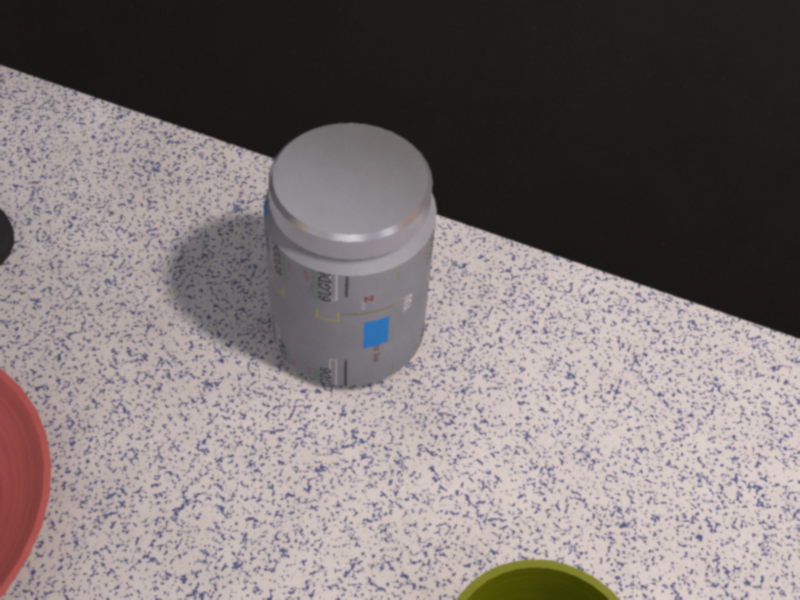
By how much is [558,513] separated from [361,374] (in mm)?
109

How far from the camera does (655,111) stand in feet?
2.834

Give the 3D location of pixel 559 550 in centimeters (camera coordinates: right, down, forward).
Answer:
(6.9, 10.9, 48.3)

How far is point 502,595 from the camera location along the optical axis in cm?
39.2

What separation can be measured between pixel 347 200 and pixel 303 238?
0.024 meters

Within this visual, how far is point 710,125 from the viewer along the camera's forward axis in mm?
853

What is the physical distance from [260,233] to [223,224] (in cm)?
2.1

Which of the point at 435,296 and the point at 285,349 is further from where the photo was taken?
the point at 435,296

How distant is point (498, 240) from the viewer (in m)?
0.592

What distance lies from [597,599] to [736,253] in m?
0.614

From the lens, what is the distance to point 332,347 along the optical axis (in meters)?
0.499

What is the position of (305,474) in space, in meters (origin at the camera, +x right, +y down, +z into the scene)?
(-0.043, 0.079, 0.500)

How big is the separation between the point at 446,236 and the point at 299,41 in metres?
0.429

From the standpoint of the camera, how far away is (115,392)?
52.2 cm

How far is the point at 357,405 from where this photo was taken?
524 mm

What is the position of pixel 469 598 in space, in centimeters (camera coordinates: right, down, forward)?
(2.3, 10.1, 37.6)

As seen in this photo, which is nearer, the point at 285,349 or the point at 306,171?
the point at 306,171

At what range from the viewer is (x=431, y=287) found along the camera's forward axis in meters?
0.570

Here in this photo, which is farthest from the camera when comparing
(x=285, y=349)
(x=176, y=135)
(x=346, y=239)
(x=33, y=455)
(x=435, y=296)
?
(x=176, y=135)

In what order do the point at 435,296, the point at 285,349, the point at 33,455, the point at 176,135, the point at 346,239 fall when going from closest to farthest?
the point at 346,239
the point at 33,455
the point at 285,349
the point at 435,296
the point at 176,135

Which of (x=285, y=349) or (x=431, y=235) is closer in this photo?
(x=431, y=235)

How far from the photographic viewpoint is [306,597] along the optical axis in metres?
0.464

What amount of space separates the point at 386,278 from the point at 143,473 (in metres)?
0.142
